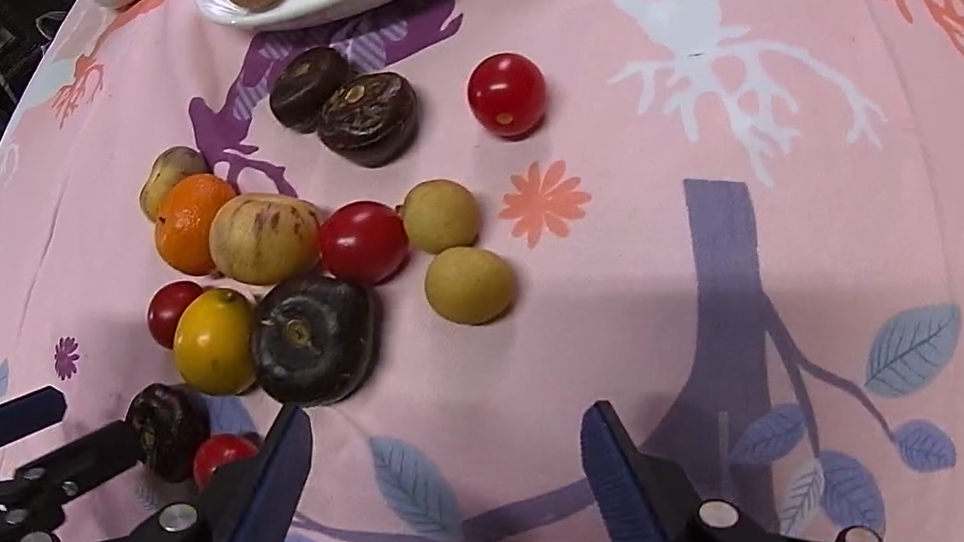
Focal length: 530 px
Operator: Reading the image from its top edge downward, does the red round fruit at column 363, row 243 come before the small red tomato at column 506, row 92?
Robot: no
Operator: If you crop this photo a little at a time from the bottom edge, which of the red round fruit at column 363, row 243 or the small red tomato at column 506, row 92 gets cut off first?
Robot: the red round fruit
